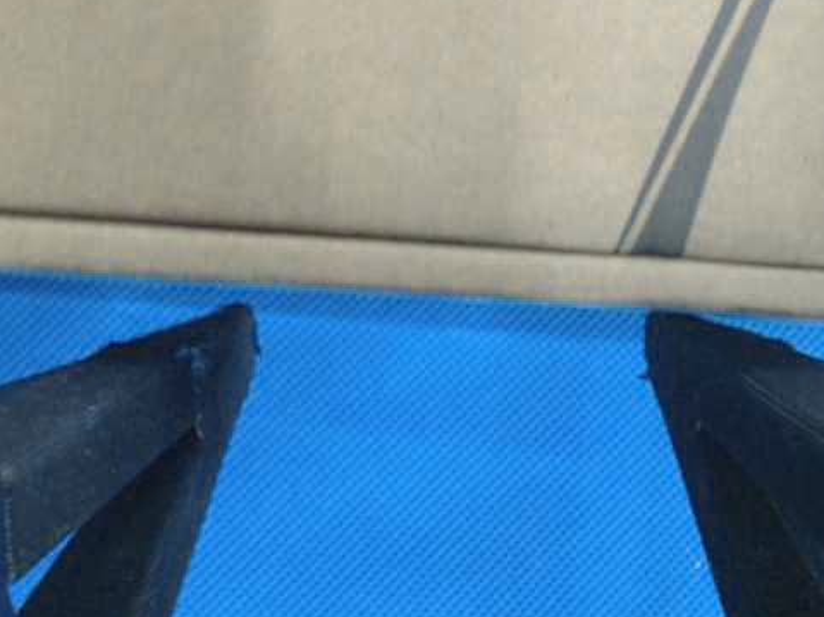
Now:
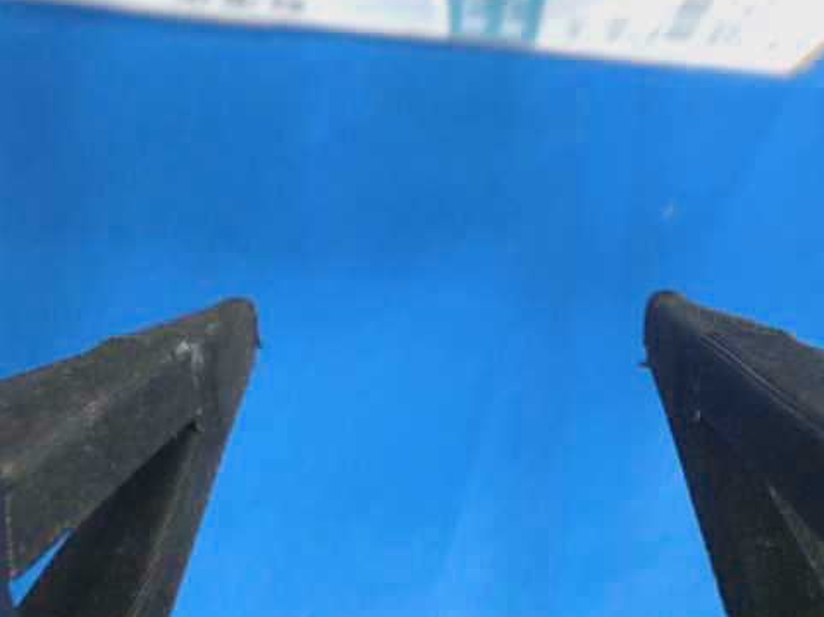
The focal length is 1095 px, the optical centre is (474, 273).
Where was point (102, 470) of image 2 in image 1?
on the gripper
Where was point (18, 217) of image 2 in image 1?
out of view
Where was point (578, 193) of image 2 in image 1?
[595, 528]
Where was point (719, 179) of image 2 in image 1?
hidden
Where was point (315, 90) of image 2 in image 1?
hidden
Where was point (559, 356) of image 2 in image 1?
out of view
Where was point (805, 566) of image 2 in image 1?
on the gripper
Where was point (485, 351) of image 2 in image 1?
out of view
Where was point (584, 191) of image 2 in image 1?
[602, 525]
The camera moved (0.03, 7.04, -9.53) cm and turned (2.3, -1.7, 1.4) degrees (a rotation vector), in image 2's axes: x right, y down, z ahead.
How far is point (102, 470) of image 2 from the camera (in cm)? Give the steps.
Same point in image 1: it moves with the camera, so can't triangulate
Depth ≈ 10.4 cm
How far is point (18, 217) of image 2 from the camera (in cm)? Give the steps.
Same point in image 1: out of view, so can't triangulate
Depth ≈ 27.4 cm
